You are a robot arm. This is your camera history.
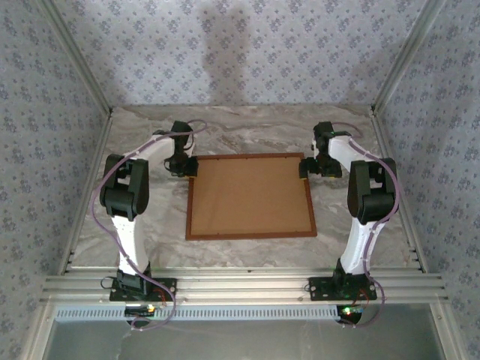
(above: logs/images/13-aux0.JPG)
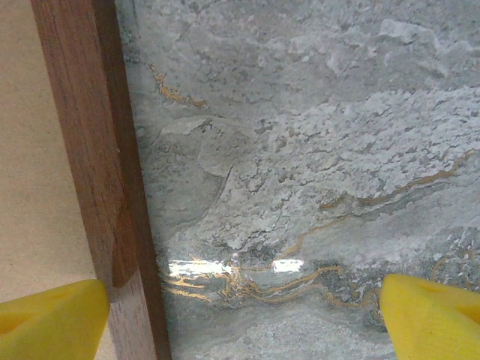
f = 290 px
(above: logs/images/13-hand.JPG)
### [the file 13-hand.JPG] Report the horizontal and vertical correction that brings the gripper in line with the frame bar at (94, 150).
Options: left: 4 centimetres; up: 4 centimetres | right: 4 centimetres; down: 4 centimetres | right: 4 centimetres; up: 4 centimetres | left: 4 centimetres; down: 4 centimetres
left: 4 centimetres; up: 4 centimetres

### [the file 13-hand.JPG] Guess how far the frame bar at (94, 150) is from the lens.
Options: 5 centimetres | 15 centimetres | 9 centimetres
9 centimetres

